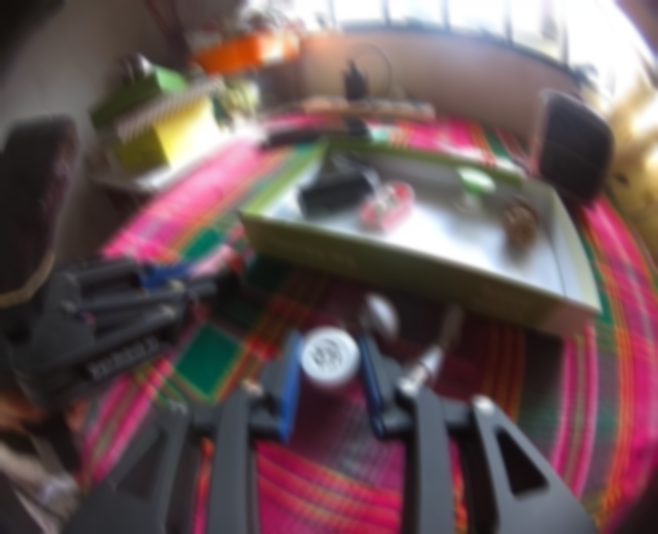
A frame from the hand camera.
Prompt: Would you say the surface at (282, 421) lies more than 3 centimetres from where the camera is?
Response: yes

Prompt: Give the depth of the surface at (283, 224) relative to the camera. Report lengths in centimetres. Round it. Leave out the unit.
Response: 14

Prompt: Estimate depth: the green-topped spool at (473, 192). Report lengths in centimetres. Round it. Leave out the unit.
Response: 18

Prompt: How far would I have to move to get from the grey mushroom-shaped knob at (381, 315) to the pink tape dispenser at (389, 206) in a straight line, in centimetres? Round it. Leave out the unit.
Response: 11

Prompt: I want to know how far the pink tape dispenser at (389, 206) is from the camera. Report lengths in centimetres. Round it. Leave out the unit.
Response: 19

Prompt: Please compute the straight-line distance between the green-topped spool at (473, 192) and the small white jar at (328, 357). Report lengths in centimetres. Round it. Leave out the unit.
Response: 18

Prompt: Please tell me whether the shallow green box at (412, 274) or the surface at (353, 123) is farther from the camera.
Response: surface at (353, 123)

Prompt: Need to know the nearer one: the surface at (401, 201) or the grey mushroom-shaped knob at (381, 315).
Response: grey mushroom-shaped knob at (381, 315)

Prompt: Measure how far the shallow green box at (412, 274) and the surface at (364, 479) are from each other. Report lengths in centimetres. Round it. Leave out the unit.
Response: 11

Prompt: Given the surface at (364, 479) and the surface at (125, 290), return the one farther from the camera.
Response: surface at (125, 290)

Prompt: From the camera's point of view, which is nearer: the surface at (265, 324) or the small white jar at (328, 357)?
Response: small white jar at (328, 357)

